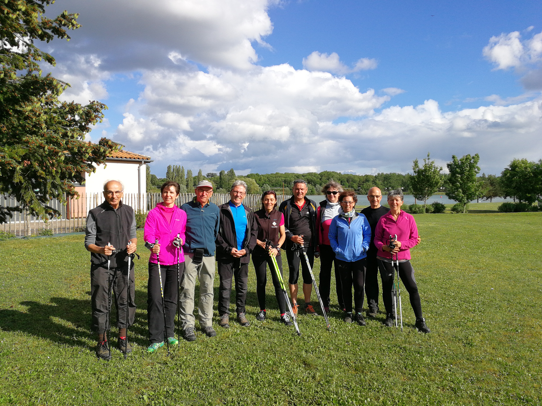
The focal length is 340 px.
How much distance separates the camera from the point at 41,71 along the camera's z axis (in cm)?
771

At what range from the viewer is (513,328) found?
17.5ft

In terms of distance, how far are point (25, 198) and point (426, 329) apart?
804 centimetres

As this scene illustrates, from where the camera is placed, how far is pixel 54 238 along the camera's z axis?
13.8m

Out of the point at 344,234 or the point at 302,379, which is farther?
the point at 344,234

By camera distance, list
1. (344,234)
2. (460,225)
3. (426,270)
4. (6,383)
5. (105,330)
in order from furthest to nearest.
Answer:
(460,225) > (426,270) > (344,234) > (105,330) > (6,383)

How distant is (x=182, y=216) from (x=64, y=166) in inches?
180

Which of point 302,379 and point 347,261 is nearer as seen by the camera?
point 302,379

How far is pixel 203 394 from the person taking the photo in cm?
351

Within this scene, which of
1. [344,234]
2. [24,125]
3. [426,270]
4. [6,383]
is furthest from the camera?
[426,270]

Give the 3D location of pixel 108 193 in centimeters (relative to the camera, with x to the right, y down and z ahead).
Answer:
(-202, -12, 423)

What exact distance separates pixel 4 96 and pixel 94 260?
5.48 meters

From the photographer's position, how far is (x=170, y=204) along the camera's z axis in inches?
181

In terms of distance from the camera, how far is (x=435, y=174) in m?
43.1

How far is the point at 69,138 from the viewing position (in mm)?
7770

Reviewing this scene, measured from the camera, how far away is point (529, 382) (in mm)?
3752

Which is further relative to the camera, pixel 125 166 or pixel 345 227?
pixel 125 166

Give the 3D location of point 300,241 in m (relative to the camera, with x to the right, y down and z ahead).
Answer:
(0.47, 0.63, 5.57)

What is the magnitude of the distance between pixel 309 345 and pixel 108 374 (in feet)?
8.11

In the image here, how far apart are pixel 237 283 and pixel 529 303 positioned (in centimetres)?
573

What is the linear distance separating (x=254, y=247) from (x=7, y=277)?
647 cm

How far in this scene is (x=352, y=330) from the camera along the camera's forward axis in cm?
515

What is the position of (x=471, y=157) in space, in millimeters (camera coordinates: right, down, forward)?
(25989, -5902, 44250)
